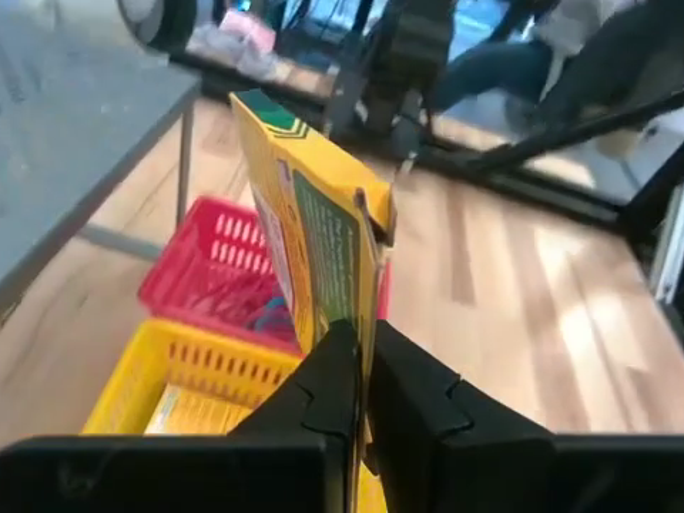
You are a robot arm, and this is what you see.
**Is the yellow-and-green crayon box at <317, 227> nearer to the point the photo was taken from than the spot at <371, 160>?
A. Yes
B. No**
A

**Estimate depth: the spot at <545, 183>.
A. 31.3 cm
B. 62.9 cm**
B

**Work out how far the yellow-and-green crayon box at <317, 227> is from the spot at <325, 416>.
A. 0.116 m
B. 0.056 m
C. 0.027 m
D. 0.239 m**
B

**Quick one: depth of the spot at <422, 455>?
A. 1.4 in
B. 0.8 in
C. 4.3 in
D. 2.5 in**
D

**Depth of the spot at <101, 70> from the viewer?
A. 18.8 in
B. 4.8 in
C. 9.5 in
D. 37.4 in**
C

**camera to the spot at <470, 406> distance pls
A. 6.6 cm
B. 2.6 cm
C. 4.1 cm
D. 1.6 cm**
A

